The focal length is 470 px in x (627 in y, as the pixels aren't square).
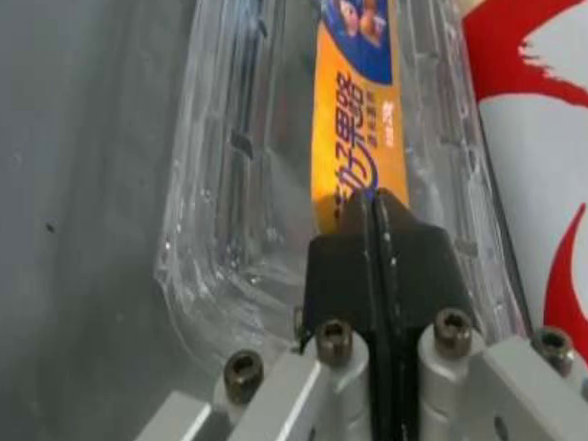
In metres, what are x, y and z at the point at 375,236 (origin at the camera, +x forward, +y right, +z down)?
(0.122, 0.021, 0.003)

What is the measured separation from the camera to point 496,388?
0.078m

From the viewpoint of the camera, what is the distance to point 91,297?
0.353 feet

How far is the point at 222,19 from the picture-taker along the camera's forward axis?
0.168 metres

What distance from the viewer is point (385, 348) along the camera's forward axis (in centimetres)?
9.9

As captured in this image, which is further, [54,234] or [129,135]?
[129,135]

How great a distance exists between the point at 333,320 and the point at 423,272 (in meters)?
0.025

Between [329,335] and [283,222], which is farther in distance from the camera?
[283,222]

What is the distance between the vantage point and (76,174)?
11.4cm

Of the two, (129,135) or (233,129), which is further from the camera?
(233,129)

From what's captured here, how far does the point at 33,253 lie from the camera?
10.2cm

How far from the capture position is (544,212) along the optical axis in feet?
0.934

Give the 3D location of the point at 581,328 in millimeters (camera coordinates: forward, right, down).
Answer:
(254, 164, 47)

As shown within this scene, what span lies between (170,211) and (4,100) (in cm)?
4.6

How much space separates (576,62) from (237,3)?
233 millimetres

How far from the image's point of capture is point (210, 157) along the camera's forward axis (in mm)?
152

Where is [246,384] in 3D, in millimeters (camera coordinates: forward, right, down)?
(95, -9, 25)

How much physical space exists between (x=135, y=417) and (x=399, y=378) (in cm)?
5.8

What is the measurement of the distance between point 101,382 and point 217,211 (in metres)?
0.055

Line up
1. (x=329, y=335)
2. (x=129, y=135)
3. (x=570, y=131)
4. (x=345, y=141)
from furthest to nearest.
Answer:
(x=570, y=131), (x=345, y=141), (x=129, y=135), (x=329, y=335)

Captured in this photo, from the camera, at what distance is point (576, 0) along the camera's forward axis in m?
0.291

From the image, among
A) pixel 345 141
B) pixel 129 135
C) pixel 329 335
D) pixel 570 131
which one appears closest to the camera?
pixel 329 335
